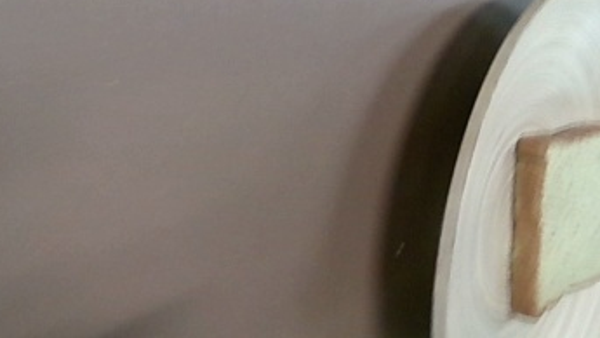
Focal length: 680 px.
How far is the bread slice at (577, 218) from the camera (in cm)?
40.2
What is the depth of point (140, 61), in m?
0.203
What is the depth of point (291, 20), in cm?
25.2
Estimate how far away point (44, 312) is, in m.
0.189
